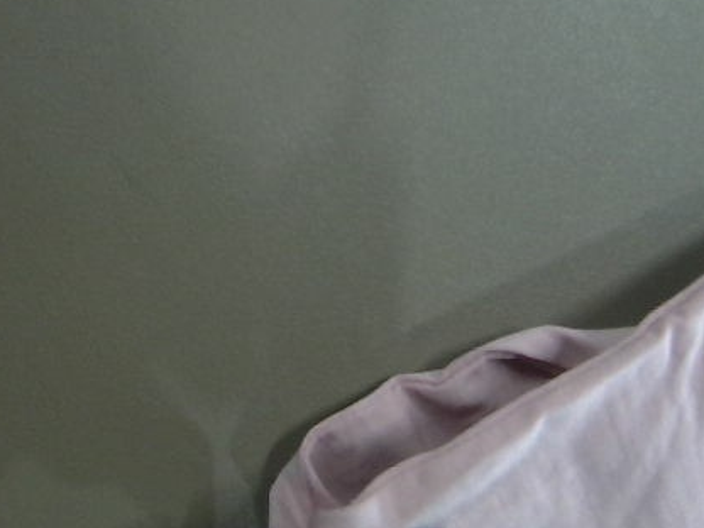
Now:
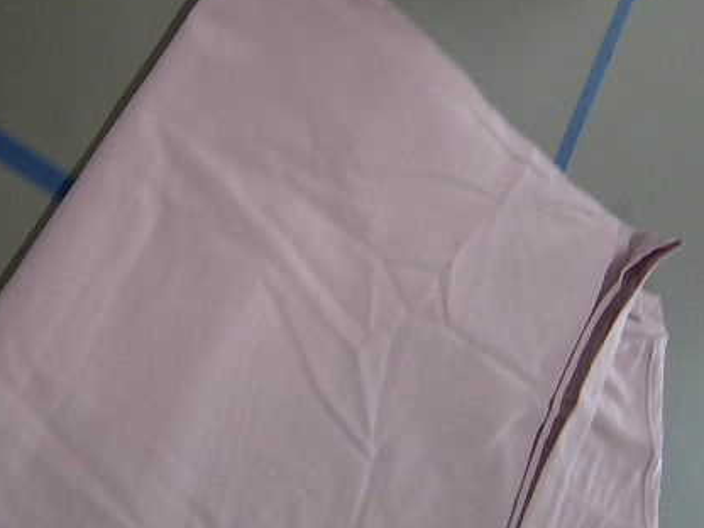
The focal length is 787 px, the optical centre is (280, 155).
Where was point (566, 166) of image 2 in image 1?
out of view
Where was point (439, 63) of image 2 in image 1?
out of view
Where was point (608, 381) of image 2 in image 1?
out of view
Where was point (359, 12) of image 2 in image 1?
out of view
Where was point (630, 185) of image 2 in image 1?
out of view
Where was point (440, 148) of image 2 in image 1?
out of view
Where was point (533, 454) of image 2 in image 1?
out of view
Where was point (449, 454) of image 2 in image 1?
out of view
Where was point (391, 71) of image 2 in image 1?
out of view
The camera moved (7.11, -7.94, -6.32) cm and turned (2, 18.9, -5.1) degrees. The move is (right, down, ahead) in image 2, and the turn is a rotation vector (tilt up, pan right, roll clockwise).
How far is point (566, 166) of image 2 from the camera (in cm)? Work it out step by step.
Same point in image 1: out of view, so can't triangulate
Depth ≈ 36.4 cm
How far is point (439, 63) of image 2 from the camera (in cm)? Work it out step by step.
Same point in image 1: out of view, so can't triangulate
Depth ≈ 32.6 cm
